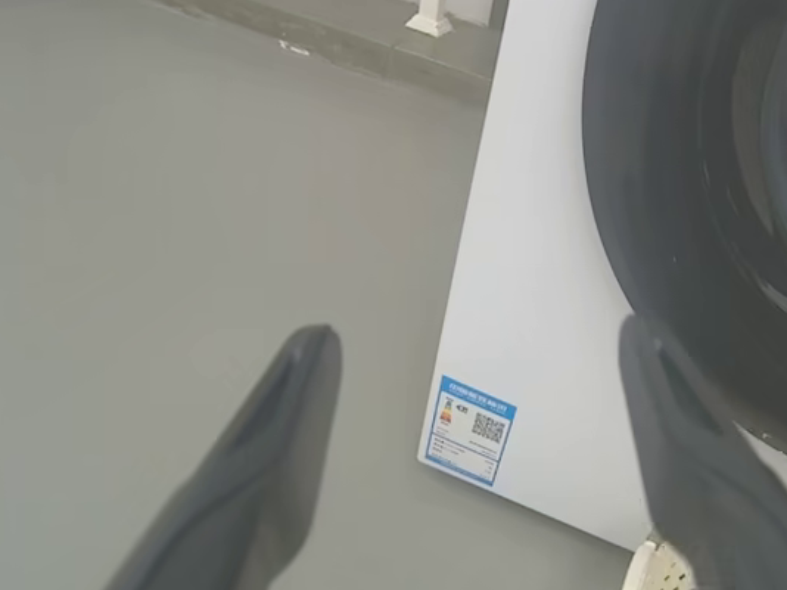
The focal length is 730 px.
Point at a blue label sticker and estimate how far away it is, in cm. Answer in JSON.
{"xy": [470, 424], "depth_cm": 60.5}
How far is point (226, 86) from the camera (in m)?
1.23
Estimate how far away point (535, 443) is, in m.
0.59
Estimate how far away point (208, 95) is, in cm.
119.1
